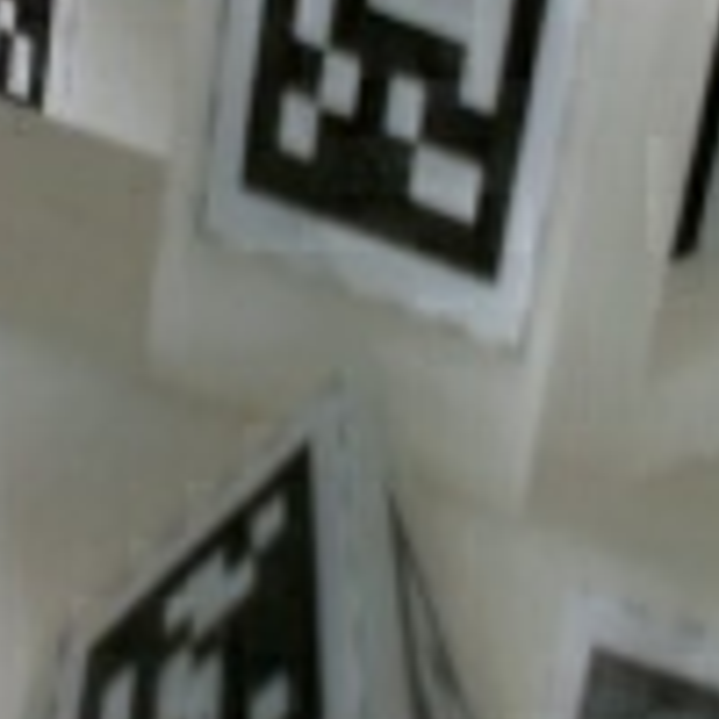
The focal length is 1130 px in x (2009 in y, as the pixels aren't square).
What is the direct line distance between the point at (46, 413) and the point at (701, 32) (inches)? No need to be exact. -> 2
Is the point at (89, 434) in excess of 1.8 inches from the lens? Reply YES or NO. -> YES
For this image, is the point at (46, 413) less than 2 inches away from the camera? Reply YES or NO. -> NO
